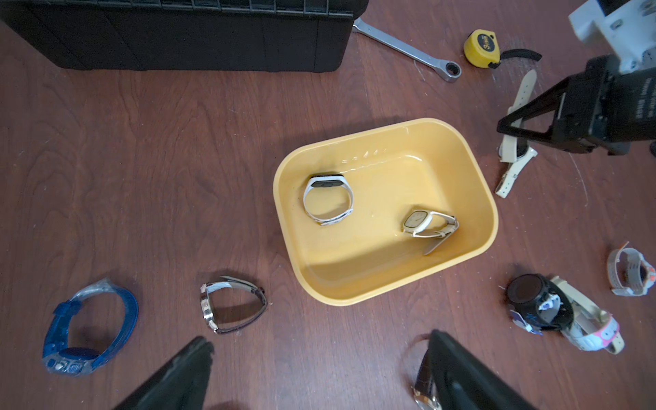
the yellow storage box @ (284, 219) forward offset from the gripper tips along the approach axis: 15 centimetres
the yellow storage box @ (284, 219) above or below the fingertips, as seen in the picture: Above
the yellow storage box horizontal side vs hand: Left
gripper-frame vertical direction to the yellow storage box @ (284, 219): Down
